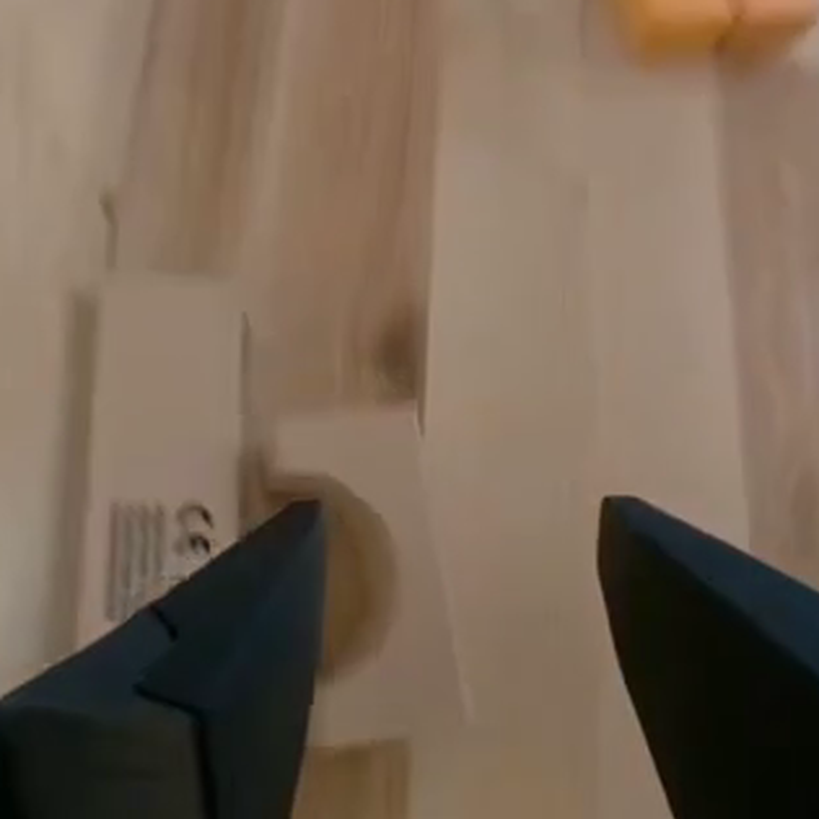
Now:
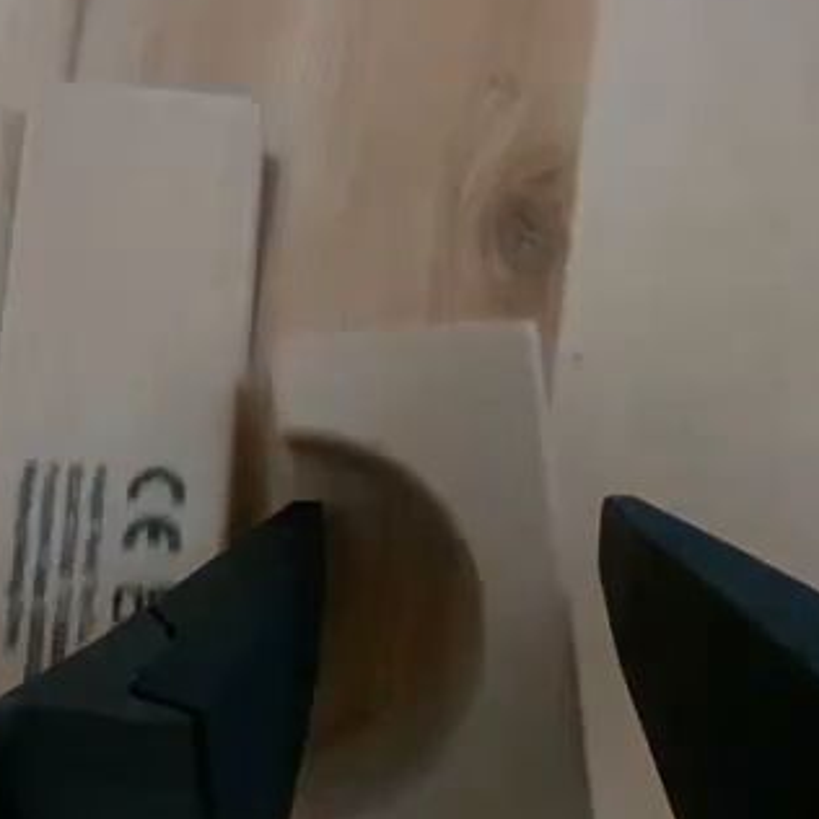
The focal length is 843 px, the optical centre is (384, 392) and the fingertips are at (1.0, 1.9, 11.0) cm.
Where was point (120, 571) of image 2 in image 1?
[176, 569]
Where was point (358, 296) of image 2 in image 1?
[301, 399]
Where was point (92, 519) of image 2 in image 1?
[156, 539]
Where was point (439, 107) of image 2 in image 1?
[341, 281]
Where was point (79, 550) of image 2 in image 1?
[149, 558]
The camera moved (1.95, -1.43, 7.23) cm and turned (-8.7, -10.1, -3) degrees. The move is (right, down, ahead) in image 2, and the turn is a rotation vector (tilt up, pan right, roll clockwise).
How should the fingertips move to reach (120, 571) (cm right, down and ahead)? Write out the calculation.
Same point in image 1: (176, 569)
Lens distortion: small
With the camera's turn undone = (176, 569) rotated by (8.7, 10.1, 3) degrees = (326, 429)
Shift in x = 326 - 120 = 206 px
Pixels from centre = 326 - 384 = -58 px
Depth = (focal length * move right - pixels from centre * move ahead) / shift = (843 * 1.95 - (-58) * 7.23) / 206 = (1643.85 - (-419.34)) / 206 = 2063.19 / 206 = 10.0 cm
Right of the camera = (x - centre x) * depth / focal length = (120 - 384) * 10.0 / 843 = -3.1 cm
Down from the camera = (y - centre y) * depth / focal length = (571 - 392) * 10.0 / 843 = 2.1 cm
Offset = (right, down, depth) - fingertips = (-3.1, 2.1, 10.0) - (1.0, 1.9, 11.0) = (-4.1, 0.2, -1.0) cm
If I closed now, would that point be between the fingertips? maybe
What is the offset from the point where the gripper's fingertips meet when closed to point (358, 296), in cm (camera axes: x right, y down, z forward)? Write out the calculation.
Same point in image 1: (301, 399)
Lens distortion: small
With the camera's turn undone = (301, 399) rotated by (8.7, 10.1, 3) degrees = (453, 269)
Shift in x = 453 - 358 = 95 px
Pixels from centre = 453 - 384 = 69 px
Depth = (focal length * move right - pixels from centre * move ahead) / shift = (843 * 1.95 - 69 * 7.23) / 95 = (1643.85 - 498.87) / 95 = 1144.98 / 95 = 12.1 cm
Right of the camera = (x - centre x) * depth / focal length = (358 - 384) * 12.1 / 843 = -0.4 cm
Down from the camera = (y - centre y) * depth / focal length = (296 - 392) * 12.1 / 843 = -1.4 cm
Offset = (right, down, depth) - fingertips = (-0.4, -1.4, 12.1) - (1.0, 1.9, 11.0) = (-1.4, -3.3, 1.1) cm
If I closed now, would that point be between the fingertips? no
